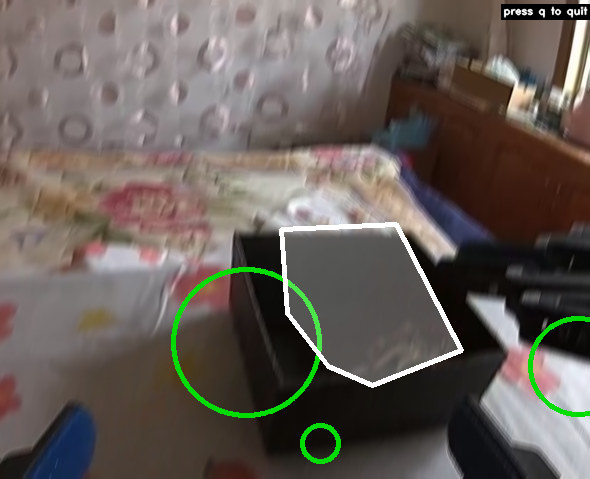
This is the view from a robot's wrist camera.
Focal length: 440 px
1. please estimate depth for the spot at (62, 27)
1.52 metres
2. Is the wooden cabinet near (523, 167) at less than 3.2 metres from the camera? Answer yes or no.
yes
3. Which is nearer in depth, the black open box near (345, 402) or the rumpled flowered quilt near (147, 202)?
the black open box
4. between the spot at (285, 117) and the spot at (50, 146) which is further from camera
the spot at (285, 117)
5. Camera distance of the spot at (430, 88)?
1.96 metres
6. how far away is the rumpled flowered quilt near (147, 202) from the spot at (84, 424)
1.00 metres
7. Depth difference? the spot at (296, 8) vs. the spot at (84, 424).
1.75 metres
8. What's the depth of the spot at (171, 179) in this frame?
1.17 metres
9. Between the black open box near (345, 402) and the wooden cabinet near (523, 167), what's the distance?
1.61 metres
